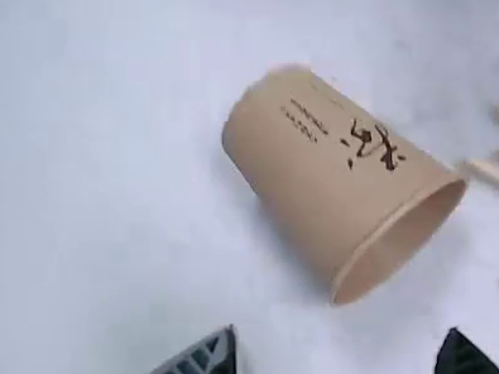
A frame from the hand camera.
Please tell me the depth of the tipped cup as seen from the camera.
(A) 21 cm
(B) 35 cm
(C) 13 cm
(A)
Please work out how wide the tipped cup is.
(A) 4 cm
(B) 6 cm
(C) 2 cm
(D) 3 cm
(B)
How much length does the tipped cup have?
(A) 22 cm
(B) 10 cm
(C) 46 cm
(B)
